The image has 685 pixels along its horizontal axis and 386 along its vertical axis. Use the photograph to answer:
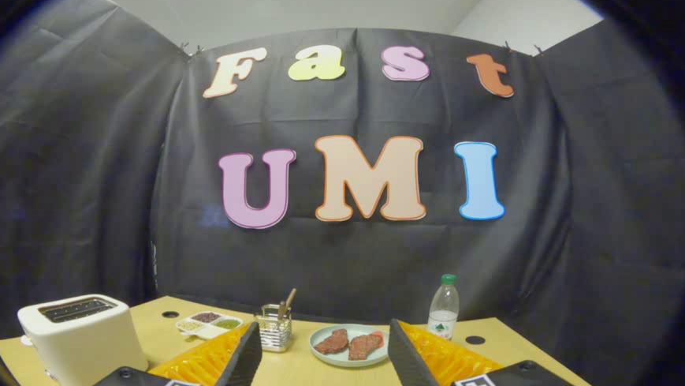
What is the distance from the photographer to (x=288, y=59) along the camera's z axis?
40.92 inches

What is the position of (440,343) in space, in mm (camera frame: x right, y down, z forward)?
(47, 78, 94)

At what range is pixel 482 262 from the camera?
768 mm

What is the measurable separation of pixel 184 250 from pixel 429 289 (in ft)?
3.193

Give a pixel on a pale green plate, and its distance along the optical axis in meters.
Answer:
[322,342], 0.516 meters

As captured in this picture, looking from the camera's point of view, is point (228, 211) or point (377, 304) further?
point (228, 211)

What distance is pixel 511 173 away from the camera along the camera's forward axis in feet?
2.719

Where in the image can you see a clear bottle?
(444, 309)

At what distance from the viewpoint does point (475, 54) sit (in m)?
0.943

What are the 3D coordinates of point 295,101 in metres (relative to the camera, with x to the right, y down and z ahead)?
(-0.185, -0.434, 0.987)

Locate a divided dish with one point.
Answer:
(210, 324)

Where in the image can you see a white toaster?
[80, 339]

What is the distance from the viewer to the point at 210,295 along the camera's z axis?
0.861 m

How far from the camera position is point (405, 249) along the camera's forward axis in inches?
32.67

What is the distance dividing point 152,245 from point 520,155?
5.143ft

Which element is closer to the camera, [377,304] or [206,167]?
[377,304]

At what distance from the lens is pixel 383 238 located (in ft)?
2.775

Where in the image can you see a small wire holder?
(274, 330)

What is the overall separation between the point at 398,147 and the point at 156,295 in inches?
48.79

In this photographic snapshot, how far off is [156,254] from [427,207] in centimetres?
110.6

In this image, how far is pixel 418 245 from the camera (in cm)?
82.8

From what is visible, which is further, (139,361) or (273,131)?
(273,131)
